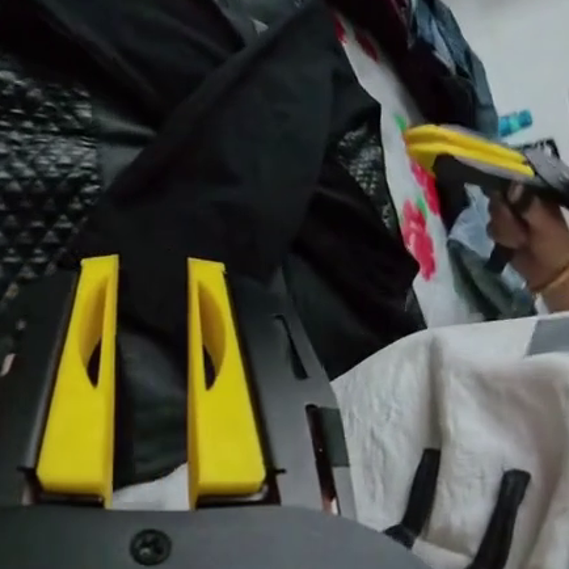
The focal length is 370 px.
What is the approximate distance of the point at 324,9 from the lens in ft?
1.581

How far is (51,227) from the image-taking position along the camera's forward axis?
17.0 cm

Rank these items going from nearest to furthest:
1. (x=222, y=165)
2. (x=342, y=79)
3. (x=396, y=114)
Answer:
1. (x=222, y=165)
2. (x=342, y=79)
3. (x=396, y=114)

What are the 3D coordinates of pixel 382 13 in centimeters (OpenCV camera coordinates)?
(22.7, -50.1, 60.4)

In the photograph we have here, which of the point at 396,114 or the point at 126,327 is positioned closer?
the point at 126,327

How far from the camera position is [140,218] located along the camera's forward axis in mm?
213

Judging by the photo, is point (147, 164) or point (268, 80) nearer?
point (147, 164)

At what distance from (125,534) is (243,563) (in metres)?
0.018

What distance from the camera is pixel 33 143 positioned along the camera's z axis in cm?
16.5

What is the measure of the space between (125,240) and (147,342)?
0.063 m

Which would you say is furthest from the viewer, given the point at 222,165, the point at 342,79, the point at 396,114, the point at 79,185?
the point at 396,114

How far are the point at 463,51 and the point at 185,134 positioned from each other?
2.603ft

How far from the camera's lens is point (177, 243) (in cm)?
22.7

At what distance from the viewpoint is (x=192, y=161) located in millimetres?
247

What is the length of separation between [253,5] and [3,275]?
1.331ft

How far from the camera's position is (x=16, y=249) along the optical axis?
0.501 ft

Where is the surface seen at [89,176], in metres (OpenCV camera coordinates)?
(-0.113, -0.065, 0.191)

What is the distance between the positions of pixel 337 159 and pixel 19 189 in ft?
1.074

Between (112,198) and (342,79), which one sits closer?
(112,198)

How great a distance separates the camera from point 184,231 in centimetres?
23.3

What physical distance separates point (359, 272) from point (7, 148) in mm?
329

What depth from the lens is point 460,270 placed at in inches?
28.88

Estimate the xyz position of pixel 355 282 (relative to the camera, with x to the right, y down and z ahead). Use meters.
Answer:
(0.071, -0.002, 0.373)
